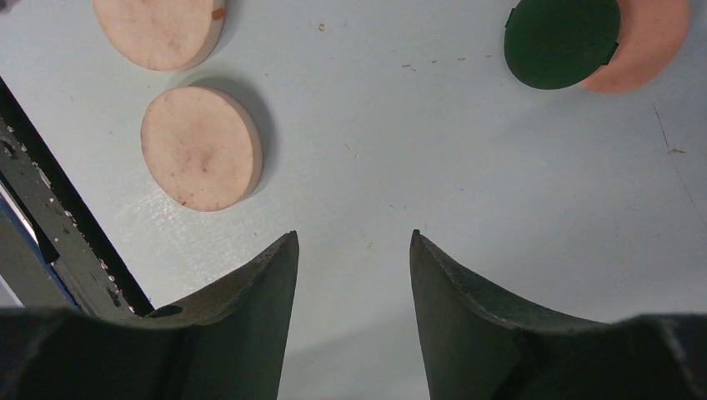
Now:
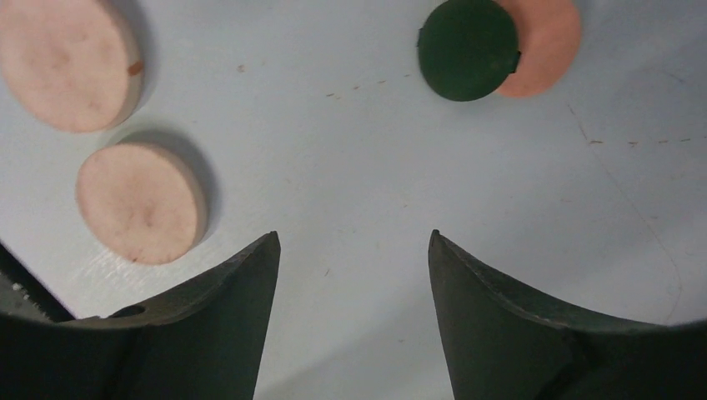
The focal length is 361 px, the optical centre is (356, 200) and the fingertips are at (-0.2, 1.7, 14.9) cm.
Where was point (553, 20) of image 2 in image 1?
[661, 12]
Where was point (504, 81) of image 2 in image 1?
[593, 73]
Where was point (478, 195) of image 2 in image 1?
[539, 189]
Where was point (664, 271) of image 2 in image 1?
out of view
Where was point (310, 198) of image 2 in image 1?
[366, 168]
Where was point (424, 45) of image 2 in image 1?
[513, 26]
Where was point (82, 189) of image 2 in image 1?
[147, 126]
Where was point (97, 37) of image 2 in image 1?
out of view
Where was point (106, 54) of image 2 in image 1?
out of view
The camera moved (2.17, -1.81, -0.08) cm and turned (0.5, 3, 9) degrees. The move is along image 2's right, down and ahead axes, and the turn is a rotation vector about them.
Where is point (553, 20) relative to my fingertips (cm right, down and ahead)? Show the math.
Same point in image 1: (661, 12)
Lens distortion: small
Corrected for the turn = (661, 12) rotated by (-0.5, -3, -9) degrees = (598, -19)
Parallax in x = 598 - 553 = 45 px
Pixels from centre = 598 - 356 = 242 px
Depth = (focal length · move right - pixels from centre · move ahead) / parallax = (361 · 2.17 - 242 · (-0.08)) / 45 = (783.37 - (-19.36)) / 45 = 802.73 / 45 = 17.8 cm
Right of the camera ≈ 9.8 cm
Down from the camera ≈ -9.0 cm
From the fingertips = (right, down, depth) - fingertips = (9.8, -9.0, 17.8) - (-0.2, 1.7, 14.9) = (10.0, -10.7, 2.9) cm
Would closing now pinch that exact spot? no
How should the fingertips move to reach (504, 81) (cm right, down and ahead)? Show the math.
Same point in image 1: (593, 73)
Lens distortion: small
Corrected for the turn = (593, 73) rotated by (-0.5, -3, -9) degrees = (545, 47)
Parallax in x = 545 - 504 = 41 px
Pixels from centre = 545 - 356 = 189 px
Depth = (focal length · move right - pixels from centre · move ahead) / parallax = (361 · 2.17 - 189 · (-0.08)) / 41 = (783.37 - (-15.12)) / 41 = 798.49 / 41 = 19.5 cm
Right of the camera = (x - centre x) · depth / focal length = (504 - 356) · 19.5 / 361 = 8.0 cm
Down from the camera = (y - centre y) · depth / focal length = (81 - 200) · 19.5 / 361 = -6.4 cm
From the fingertips = (right, down, depth) - fingertips = (8.0, -6.4, 19.5) - (-0.2, 1.7, 14.9) = (8.2, -8.1, 4.6) cm
Would closing now pinch that exact spot? no
